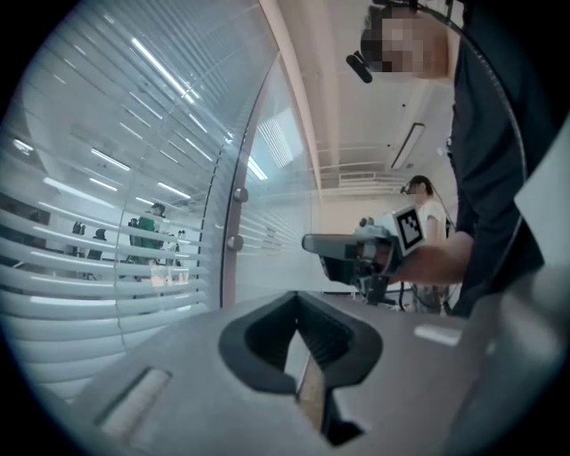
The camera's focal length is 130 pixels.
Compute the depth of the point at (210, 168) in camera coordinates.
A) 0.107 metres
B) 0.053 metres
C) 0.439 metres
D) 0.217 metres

D

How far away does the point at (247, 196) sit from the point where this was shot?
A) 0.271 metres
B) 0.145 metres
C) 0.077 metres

A

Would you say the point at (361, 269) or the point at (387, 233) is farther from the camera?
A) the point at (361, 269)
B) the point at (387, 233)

A

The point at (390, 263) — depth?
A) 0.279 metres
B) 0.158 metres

B

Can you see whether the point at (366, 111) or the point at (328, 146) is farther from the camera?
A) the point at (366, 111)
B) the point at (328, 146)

B

